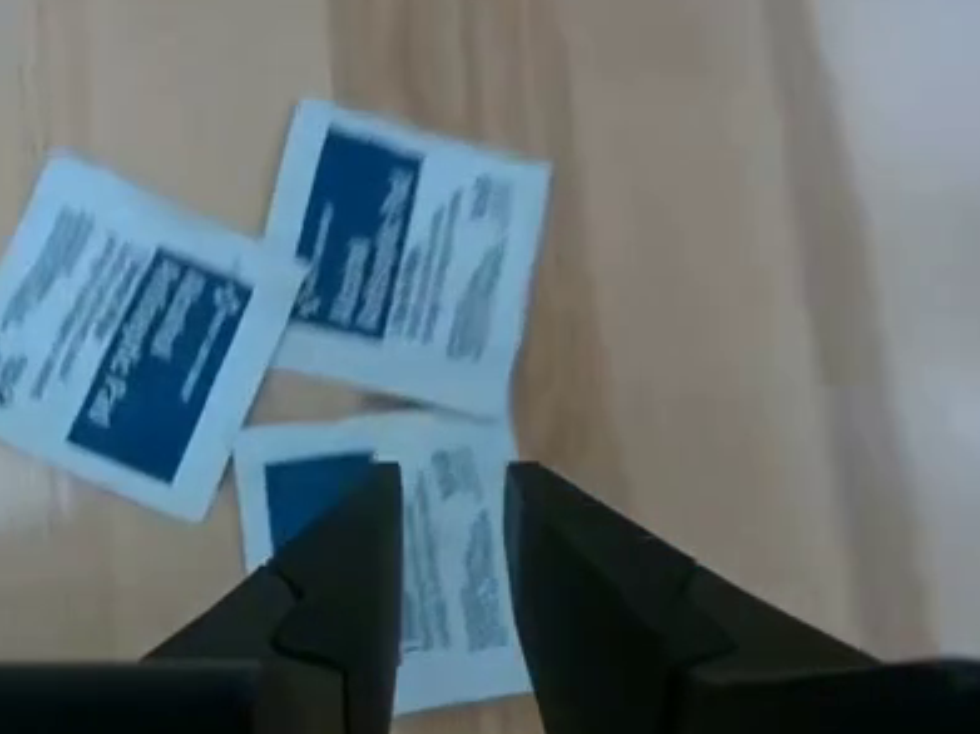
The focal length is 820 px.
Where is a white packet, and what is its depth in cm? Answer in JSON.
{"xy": [104, 369], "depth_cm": 13.7}
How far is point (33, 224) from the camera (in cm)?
13.8
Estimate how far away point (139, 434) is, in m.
0.136
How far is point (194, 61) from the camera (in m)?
0.146
